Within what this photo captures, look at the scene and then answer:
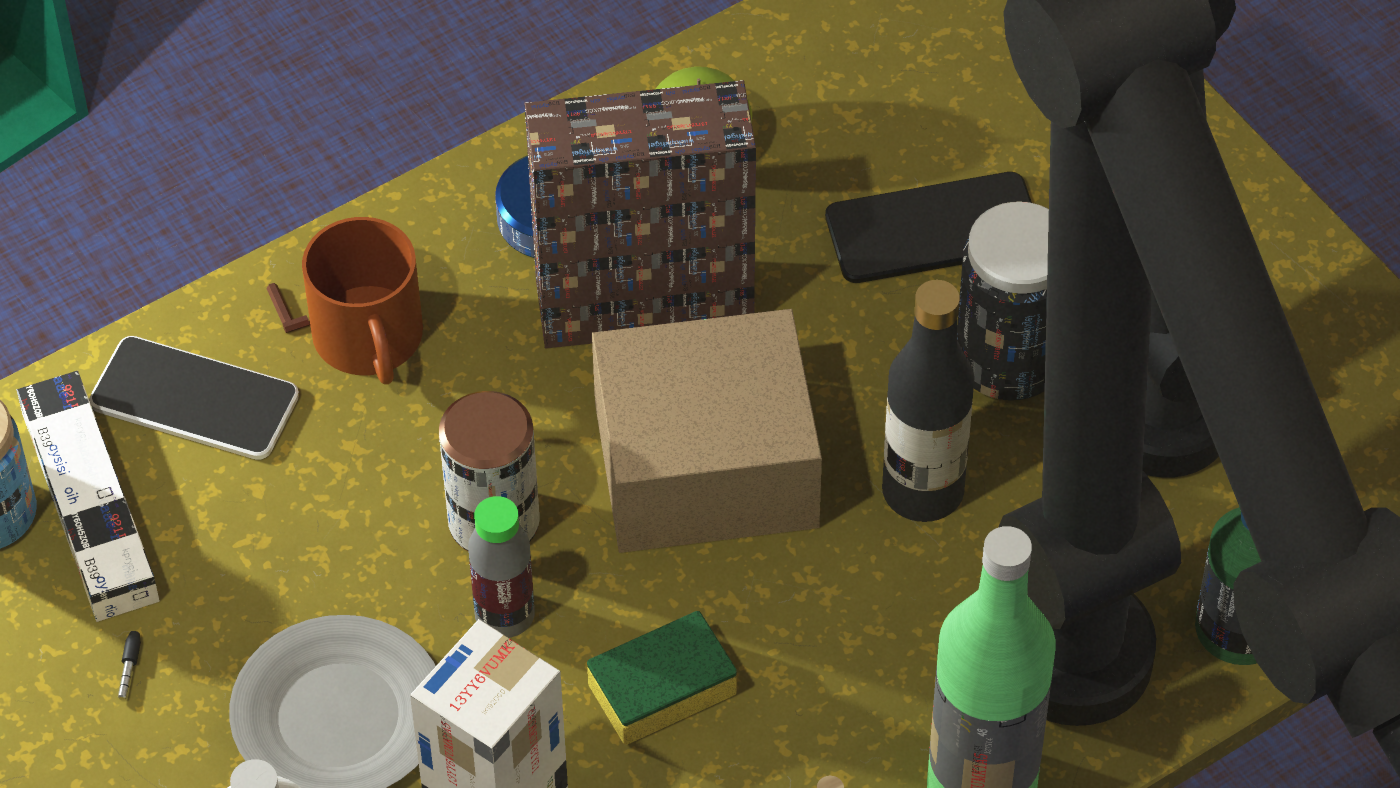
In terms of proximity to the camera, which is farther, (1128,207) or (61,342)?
(61,342)

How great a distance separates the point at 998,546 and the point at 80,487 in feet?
2.37

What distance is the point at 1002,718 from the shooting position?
254.7 cm

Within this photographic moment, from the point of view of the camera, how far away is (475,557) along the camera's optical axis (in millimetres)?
2695

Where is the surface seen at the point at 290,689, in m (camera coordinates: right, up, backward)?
(-0.287, -0.207, -2.736)

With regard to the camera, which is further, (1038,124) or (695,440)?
(1038,124)

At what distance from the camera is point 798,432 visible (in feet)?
9.04

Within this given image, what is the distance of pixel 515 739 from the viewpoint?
250.3 centimetres

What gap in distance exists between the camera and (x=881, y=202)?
2980 mm

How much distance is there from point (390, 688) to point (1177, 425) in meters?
0.60

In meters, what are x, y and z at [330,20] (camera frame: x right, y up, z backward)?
(-0.376, 0.380, -3.963)

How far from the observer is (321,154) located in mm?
3862

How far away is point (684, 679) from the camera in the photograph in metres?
2.71

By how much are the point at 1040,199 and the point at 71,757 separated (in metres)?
0.85

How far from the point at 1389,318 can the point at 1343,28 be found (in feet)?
3.55

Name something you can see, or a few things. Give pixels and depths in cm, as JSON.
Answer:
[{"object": "plate", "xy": [331, 703], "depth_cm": 272.9}, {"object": "box", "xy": [706, 430], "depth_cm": 275.8}]

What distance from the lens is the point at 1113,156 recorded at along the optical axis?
2245mm

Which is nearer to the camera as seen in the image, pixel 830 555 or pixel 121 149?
pixel 830 555
